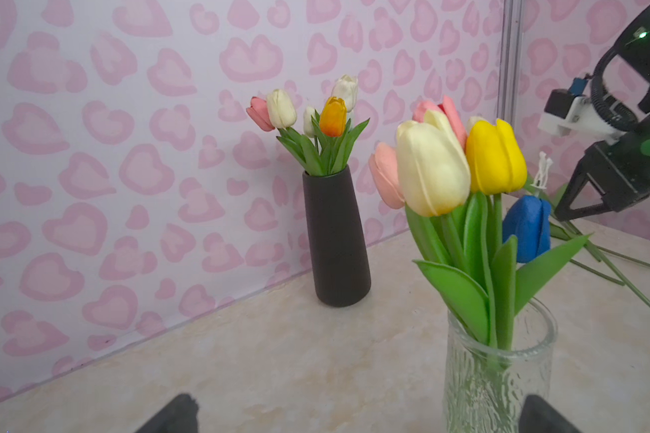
**After rotating the picture half a turn, is the black vase at column 335, row 233 on the right or left of the yellow tulip at column 498, row 164?**
right

**If my eyes are on the black vase at column 335, row 233 and I'm where the camera is, should I glance right or left to spot the yellow tulip at column 498, row 164?**
right

